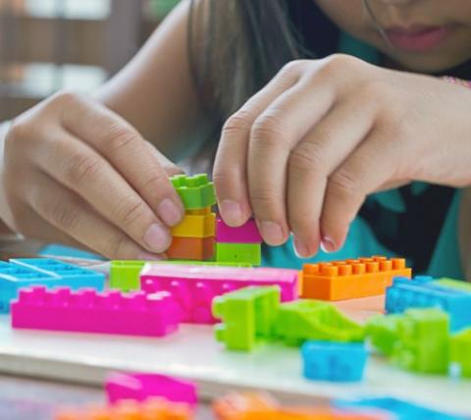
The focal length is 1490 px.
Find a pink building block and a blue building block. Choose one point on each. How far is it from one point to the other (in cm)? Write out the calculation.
Pink building block: at (94, 312), depth ≈ 42.6 cm
Blue building block: at (334, 361), depth ≈ 37.7 cm
Difference across the image ≈ 6.6 cm
Depth difference = 42.6 − 37.7 = 4.9 cm
Distance = √(difference across the image² + depth difference²) = √(6.6² + 4.9²) = 8.2 cm
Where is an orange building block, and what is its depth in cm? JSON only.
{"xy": [350, 278], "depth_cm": 49.6}
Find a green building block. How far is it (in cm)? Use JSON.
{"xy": [315, 323], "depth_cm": 40.7}
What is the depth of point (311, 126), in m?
0.503
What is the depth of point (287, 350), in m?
0.409
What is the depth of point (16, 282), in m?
0.461
